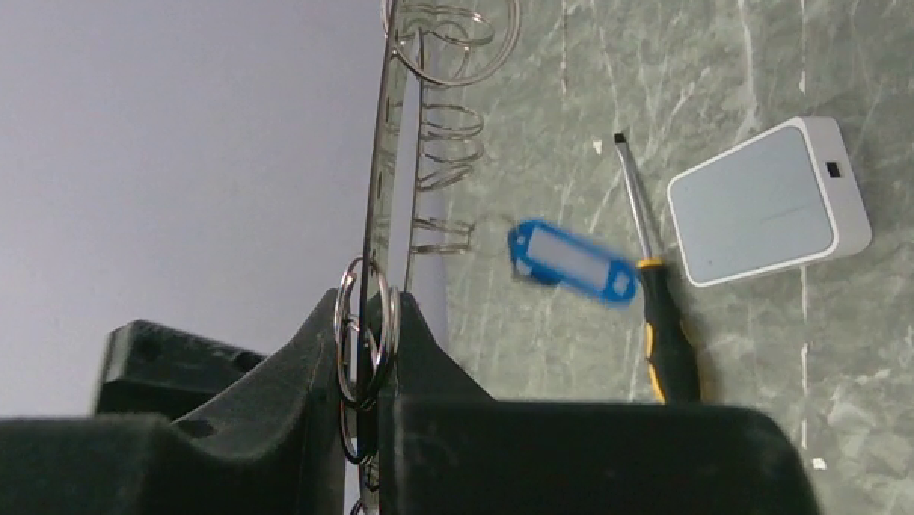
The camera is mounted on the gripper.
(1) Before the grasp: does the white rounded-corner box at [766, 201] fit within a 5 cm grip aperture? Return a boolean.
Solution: False
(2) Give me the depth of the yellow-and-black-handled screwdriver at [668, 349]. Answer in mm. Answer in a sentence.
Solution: The estimated depth of the yellow-and-black-handled screwdriver at [668, 349] from the camera is 417 mm.
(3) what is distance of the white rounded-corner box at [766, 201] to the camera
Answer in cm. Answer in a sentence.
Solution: The depth of the white rounded-corner box at [766, 201] is 34.0 cm.
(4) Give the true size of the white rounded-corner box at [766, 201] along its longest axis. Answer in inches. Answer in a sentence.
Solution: The real-world length of the white rounded-corner box at [766, 201] comes to approximately 4.0 in.
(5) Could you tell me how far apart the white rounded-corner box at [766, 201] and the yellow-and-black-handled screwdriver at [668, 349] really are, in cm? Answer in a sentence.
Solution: A string stretched from the white rounded-corner box at [766, 201] to the yellow-and-black-handled screwdriver at [668, 349] would measure 12.1 cm.
